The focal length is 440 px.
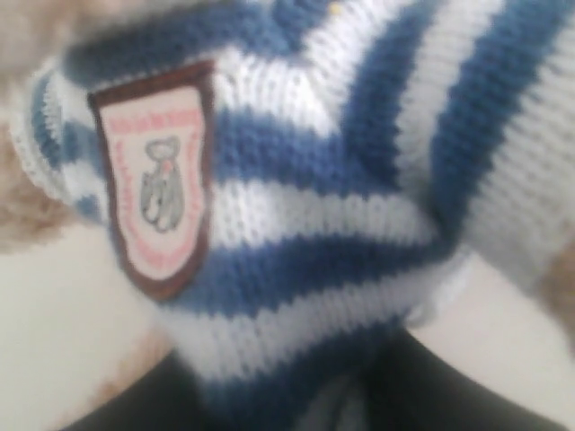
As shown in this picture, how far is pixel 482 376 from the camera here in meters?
0.207
